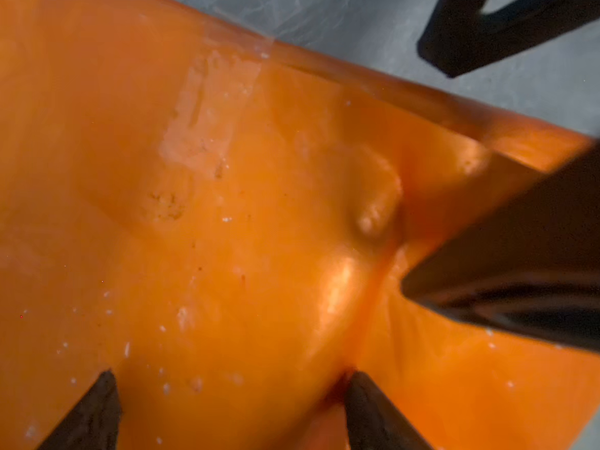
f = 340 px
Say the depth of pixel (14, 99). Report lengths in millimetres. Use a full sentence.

The distance from the camera to pixel (14, 99) is 103mm.

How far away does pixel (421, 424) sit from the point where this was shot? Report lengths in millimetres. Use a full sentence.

The camera is separated from pixel (421, 424) by 115mm.

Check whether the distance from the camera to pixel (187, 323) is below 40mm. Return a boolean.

False

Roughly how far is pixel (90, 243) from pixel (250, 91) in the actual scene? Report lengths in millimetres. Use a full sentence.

Pixel (250, 91) lies at a distance from pixel (90, 243) of about 70mm.

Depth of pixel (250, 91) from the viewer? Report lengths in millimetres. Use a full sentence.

The distance between the camera and pixel (250, 91) comes out to 108mm.

